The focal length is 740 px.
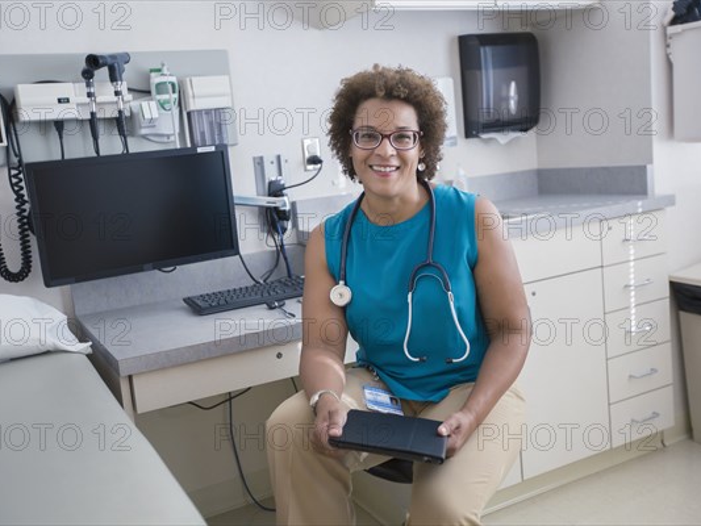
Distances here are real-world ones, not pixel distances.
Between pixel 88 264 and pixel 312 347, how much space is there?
73cm

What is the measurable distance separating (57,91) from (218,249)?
2.07ft

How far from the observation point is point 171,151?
6.82 feet

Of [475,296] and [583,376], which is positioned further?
[583,376]

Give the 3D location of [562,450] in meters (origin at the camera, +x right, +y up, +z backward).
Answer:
(0.71, -0.62, -2.47)

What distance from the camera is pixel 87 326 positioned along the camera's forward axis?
81.7 inches

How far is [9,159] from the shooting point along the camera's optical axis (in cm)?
210

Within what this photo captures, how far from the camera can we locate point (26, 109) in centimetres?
203

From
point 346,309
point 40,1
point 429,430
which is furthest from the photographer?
point 40,1

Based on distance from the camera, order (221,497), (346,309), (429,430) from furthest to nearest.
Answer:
1. (221,497)
2. (346,309)
3. (429,430)

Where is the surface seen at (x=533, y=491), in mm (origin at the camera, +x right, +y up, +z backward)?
(613, -765, -2487)

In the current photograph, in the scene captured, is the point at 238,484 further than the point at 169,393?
Yes

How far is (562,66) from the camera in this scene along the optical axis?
2.95 metres

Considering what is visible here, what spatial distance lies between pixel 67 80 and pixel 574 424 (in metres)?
1.93

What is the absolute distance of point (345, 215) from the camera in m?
1.78

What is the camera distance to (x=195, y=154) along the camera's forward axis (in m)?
2.12

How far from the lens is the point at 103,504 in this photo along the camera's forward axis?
1042 millimetres

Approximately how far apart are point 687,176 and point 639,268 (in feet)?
1.49

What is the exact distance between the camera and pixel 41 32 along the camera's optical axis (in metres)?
2.12

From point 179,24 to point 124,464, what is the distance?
156 cm

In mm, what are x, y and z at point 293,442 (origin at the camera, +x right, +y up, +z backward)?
(-120, -380, -1566)

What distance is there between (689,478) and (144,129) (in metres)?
2.11
